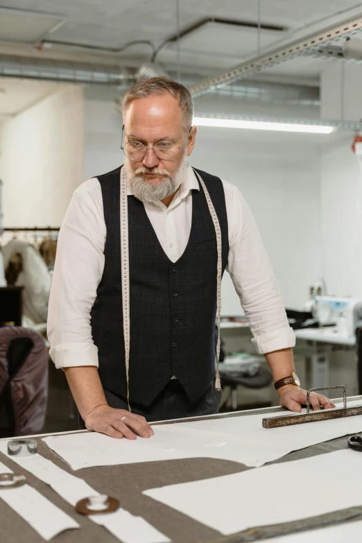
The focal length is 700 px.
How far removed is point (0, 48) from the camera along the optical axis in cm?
602

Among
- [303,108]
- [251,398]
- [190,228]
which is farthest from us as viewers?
[303,108]

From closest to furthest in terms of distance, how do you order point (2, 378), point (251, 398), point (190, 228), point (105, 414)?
point (105, 414) → point (190, 228) → point (2, 378) → point (251, 398)

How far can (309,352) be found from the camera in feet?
18.6

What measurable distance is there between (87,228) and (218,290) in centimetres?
43

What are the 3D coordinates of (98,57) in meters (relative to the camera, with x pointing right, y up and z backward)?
(-0.76, 1.97, -6.42)

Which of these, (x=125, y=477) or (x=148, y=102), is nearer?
(x=125, y=477)

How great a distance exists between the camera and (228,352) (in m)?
5.70

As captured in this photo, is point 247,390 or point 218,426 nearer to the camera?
point 218,426

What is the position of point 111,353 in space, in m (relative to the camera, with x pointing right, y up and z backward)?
(-0.19, -0.22, -1.88)

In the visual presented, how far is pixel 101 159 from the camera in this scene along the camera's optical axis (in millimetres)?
6492

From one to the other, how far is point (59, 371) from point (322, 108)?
359 cm

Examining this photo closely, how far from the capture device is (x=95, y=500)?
1044mm

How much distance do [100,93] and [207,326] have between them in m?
4.98

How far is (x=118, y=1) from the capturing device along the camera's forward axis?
490 cm

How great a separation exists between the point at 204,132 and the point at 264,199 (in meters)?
0.95

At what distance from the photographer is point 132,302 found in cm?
184

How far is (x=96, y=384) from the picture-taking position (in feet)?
5.52

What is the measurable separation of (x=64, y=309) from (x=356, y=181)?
510 cm

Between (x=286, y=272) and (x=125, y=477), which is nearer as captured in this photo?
(x=125, y=477)

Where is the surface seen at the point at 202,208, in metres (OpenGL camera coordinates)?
(0.06, 0.18, -1.96)

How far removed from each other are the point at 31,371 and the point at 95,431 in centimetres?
180

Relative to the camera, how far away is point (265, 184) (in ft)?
23.8
